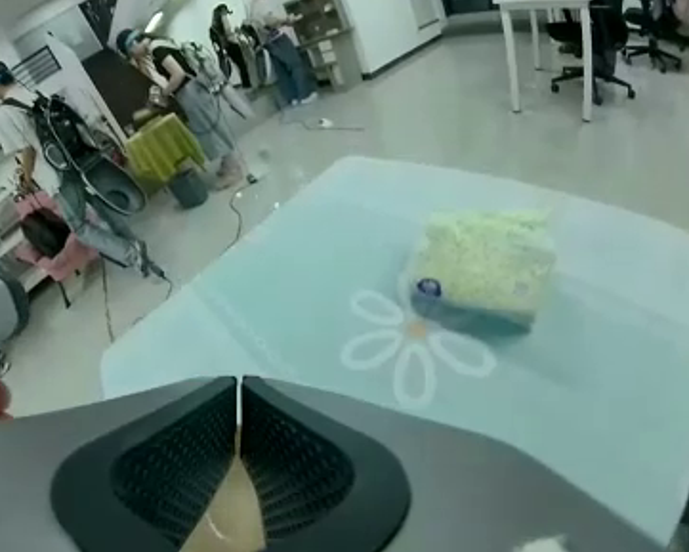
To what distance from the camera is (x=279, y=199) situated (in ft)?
6.459

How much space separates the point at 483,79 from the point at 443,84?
39.7 centimetres

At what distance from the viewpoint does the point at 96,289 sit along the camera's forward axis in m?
1.721

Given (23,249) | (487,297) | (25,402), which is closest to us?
(487,297)

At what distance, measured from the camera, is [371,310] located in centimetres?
35.3

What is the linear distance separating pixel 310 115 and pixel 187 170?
5.441 feet

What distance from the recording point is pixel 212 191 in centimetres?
232.6

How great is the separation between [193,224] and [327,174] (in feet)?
6.142

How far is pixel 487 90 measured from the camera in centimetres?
228.0

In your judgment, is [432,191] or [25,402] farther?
[25,402]

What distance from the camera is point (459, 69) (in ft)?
9.236

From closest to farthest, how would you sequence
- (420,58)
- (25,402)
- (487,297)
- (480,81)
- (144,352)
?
(487,297) < (144,352) < (25,402) < (480,81) < (420,58)

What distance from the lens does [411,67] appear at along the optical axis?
10.765 feet

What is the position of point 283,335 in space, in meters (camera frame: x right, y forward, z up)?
(-0.073, 0.352, -0.074)

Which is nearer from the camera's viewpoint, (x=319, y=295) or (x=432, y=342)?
(x=432, y=342)

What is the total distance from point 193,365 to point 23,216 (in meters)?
2.499

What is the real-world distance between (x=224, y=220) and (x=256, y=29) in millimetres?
2660

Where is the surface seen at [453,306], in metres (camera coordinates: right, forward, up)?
(0.121, 0.332, -0.034)

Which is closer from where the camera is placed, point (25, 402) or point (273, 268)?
point (273, 268)

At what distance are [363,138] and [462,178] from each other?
205.7 cm

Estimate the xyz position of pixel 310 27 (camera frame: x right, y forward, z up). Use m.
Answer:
(-0.224, 3.044, 3.260)

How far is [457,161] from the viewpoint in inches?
68.45

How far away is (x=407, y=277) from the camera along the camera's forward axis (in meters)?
0.372
